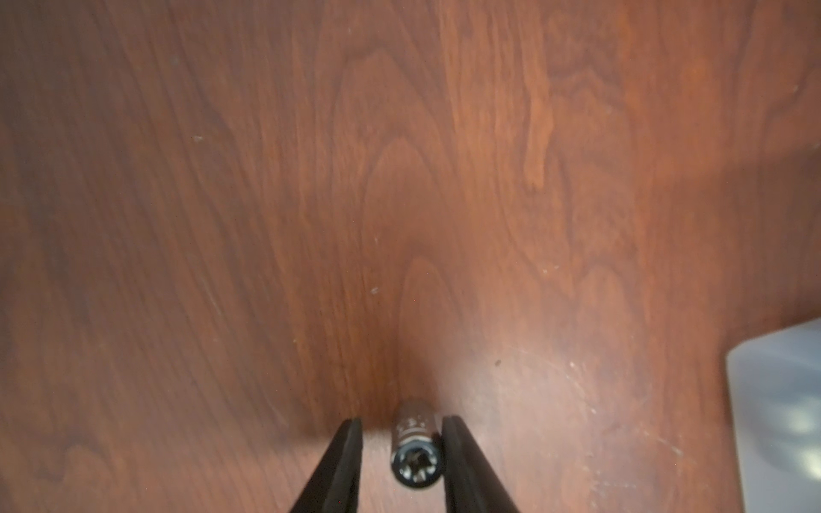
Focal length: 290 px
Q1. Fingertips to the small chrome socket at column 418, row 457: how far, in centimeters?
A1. 1.1 centimeters

